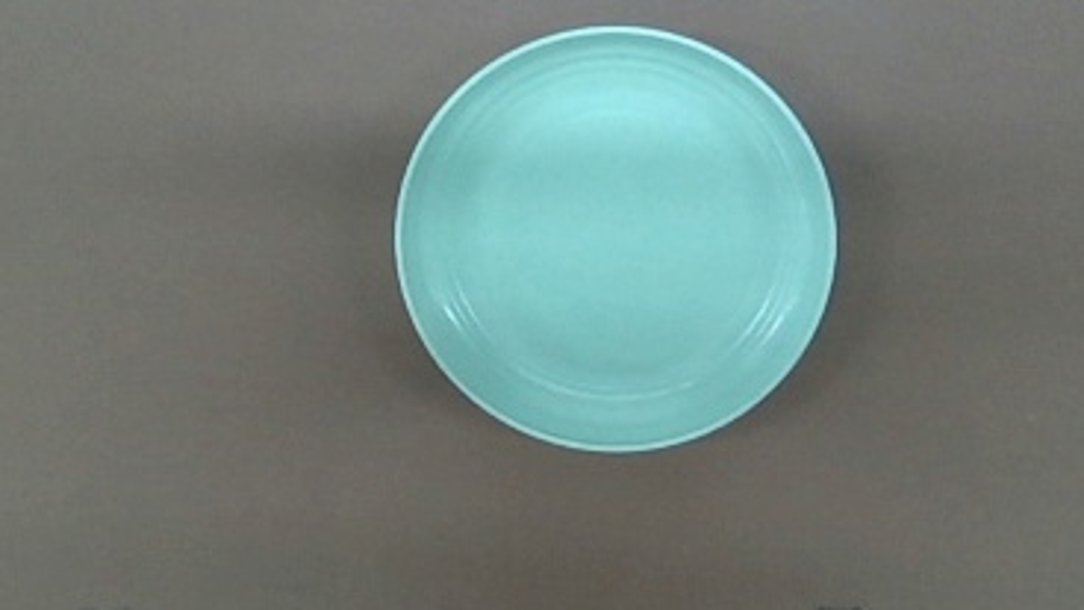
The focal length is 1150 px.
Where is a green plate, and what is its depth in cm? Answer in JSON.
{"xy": [617, 219], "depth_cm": 53.2}
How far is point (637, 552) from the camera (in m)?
0.572
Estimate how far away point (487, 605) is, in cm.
58.4
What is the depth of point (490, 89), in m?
0.511
